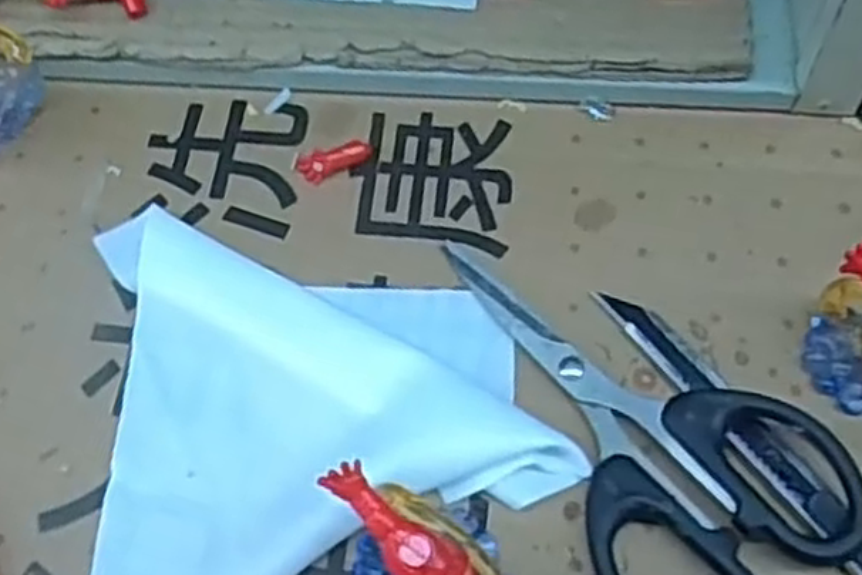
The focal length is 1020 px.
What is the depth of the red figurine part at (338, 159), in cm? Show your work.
Edges: (298, 174), (372, 146)
Real span ≈ 2.5 cm
Apparent span = √((372 - 298)² + (174 - 146)²) = 79 px
Distance = focal length · real span / apparent span = 1020 · 2.5 / 79 = 32.3 cm
